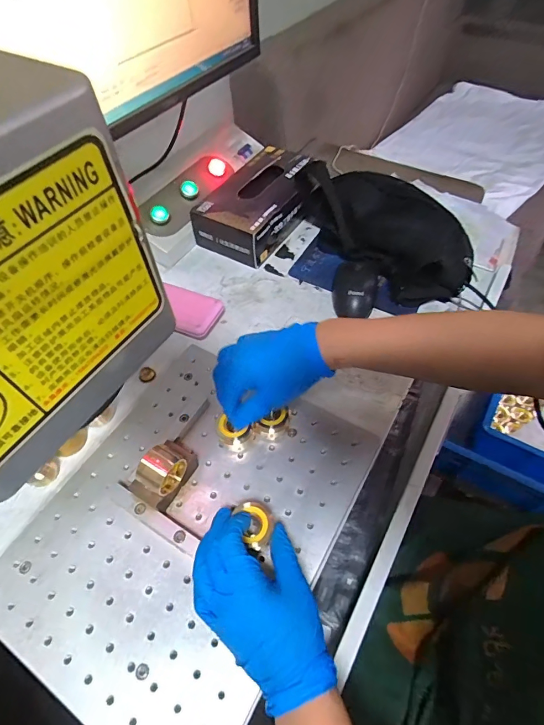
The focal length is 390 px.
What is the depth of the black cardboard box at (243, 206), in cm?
65.0
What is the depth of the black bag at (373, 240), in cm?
58.7
